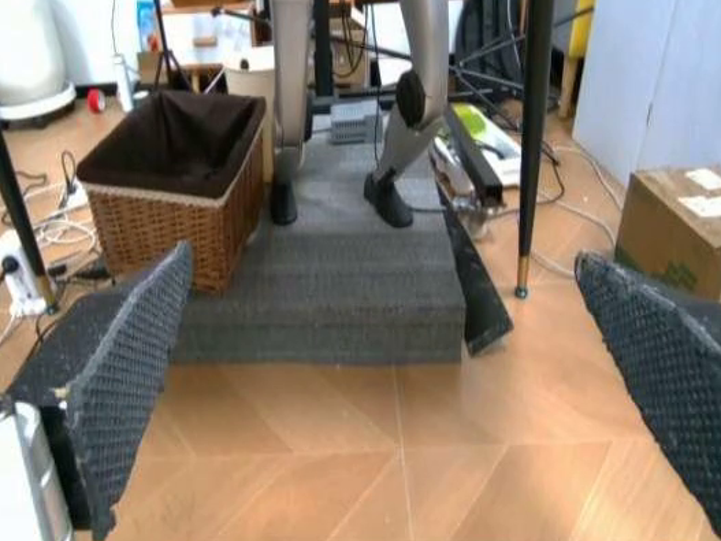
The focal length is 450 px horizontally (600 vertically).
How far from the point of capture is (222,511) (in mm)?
763

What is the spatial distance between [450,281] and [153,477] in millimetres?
679

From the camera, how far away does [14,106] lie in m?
2.077

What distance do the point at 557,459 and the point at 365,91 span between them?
1.409m

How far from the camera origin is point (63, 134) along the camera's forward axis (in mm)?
2079

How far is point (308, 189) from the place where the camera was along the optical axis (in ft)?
4.388

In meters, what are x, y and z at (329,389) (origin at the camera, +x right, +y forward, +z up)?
(-0.070, 0.950, -0.189)

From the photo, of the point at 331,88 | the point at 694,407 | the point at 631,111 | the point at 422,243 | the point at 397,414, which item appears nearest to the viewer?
the point at 694,407

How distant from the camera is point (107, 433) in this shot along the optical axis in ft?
0.252

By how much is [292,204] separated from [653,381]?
115.8 cm

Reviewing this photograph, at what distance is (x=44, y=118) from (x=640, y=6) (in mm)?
2635

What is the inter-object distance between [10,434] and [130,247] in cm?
101.5

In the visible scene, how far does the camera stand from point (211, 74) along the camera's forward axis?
84.04 inches

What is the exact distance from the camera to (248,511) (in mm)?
763

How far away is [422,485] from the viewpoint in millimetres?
797

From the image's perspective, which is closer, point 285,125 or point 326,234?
point 285,125

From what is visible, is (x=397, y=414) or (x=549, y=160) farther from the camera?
(x=549, y=160)

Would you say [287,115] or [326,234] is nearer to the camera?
[287,115]

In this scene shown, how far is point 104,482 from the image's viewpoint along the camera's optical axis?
7.7 centimetres

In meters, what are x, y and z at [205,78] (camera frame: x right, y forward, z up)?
(-0.778, 2.141, 0.722)

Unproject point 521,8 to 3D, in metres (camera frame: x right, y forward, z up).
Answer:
(0.780, 2.147, 0.954)

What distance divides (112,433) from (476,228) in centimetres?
128.9

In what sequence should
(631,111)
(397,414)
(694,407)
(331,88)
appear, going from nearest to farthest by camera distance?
(694,407) < (397,414) < (631,111) < (331,88)
